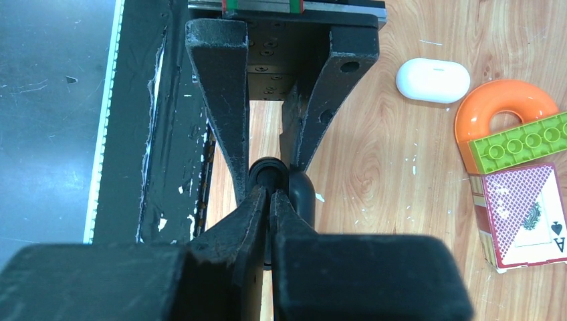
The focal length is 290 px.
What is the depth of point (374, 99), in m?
0.297
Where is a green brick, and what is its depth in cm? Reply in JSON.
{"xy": [536, 140], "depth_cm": 25.3}
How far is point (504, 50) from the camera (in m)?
0.284
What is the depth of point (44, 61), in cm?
33.3
